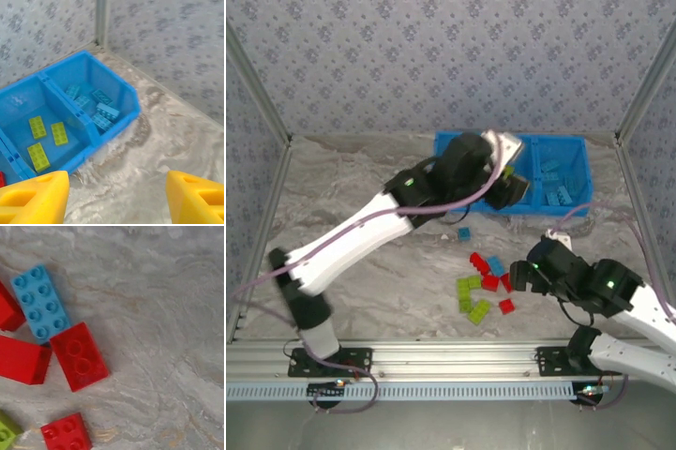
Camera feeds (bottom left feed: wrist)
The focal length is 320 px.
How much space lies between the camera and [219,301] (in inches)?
10.53

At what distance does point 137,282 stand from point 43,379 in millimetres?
116

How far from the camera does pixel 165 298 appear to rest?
0.895 feet

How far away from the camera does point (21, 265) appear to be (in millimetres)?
291

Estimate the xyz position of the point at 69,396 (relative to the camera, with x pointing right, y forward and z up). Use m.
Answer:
(-0.037, 0.271, -0.050)

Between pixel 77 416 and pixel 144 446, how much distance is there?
60mm

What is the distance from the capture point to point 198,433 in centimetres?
25.6

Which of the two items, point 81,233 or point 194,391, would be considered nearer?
point 194,391

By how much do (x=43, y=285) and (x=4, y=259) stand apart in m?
0.063

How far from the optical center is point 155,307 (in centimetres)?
27.3

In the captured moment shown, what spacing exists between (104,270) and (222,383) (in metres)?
0.135

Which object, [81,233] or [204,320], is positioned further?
[81,233]

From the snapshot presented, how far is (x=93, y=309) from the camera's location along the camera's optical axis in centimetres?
27.8

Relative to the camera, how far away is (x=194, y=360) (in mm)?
264

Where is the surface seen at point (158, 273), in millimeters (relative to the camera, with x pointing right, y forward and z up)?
(38, 276, 54)

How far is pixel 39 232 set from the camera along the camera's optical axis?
29.3 centimetres

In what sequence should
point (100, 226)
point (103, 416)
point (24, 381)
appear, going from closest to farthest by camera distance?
point (24, 381) → point (103, 416) → point (100, 226)

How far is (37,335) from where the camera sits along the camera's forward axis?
25.7 cm

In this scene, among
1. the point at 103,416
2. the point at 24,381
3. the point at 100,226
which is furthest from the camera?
the point at 100,226

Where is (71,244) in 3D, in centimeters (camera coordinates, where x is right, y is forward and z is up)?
(-3.7, 28.8, 8.4)

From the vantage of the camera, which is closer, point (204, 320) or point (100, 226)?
point (204, 320)

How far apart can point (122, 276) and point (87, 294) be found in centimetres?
3.4

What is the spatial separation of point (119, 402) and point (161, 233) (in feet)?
0.487
